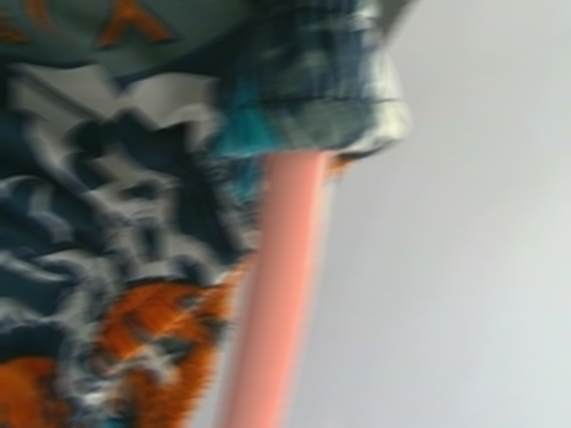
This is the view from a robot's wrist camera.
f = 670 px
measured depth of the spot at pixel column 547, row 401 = 0.592 m
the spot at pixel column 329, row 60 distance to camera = 0.089 m
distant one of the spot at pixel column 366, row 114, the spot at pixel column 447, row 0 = the spot at pixel column 447, row 0
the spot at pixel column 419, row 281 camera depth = 0.611 m
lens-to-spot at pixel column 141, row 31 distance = 0.153 m
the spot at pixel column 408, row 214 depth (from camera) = 0.622 m
